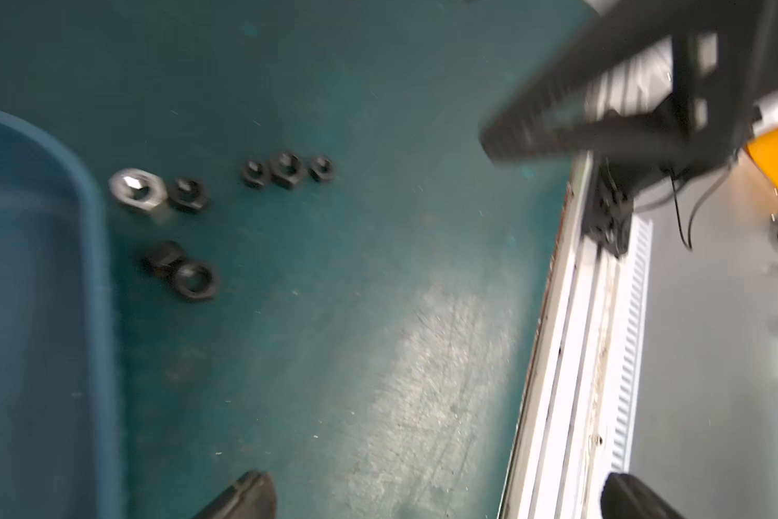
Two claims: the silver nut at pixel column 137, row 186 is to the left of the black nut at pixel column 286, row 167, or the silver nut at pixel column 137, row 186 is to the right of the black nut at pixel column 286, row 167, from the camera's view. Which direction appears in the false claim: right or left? Right.
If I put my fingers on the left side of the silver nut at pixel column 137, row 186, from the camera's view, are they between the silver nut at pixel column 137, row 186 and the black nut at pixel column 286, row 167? No.
